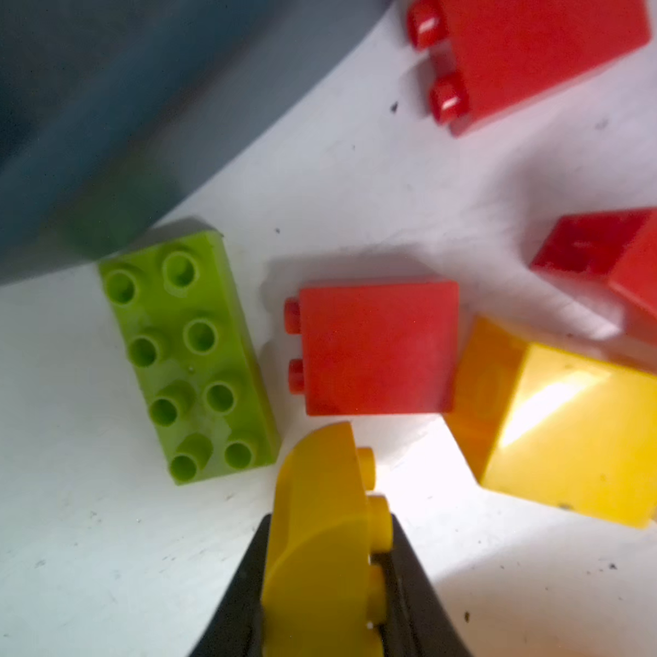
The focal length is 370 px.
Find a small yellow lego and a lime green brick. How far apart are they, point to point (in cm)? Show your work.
Small yellow lego: pixel (572, 430), depth ≈ 7.8 cm
Lime green brick: pixel (171, 283), depth ≈ 9.2 cm
Difference across the image ≈ 9.6 cm
Depth difference = 9.2 − 7.8 = 1.4 cm
Total distance = √(difference across the image² + depth difference²) = √(9.6² + 1.4²) = 9.7 cm
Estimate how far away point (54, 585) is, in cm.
12.9
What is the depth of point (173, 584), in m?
0.127
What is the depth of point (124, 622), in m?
0.131
